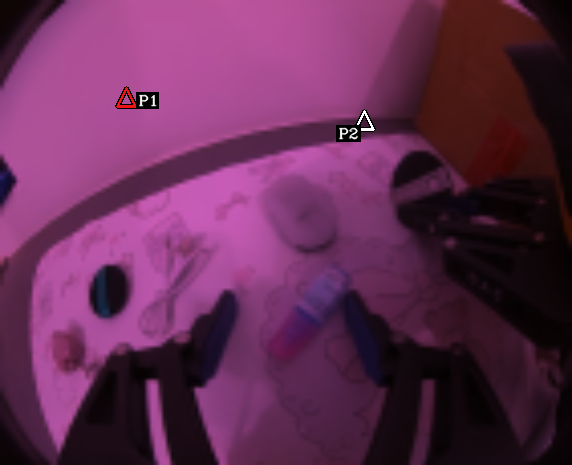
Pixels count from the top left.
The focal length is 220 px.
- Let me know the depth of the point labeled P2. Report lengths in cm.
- 23.4 centimeters
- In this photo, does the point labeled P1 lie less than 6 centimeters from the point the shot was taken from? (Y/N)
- N
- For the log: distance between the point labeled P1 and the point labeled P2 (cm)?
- 26.3 centimeters
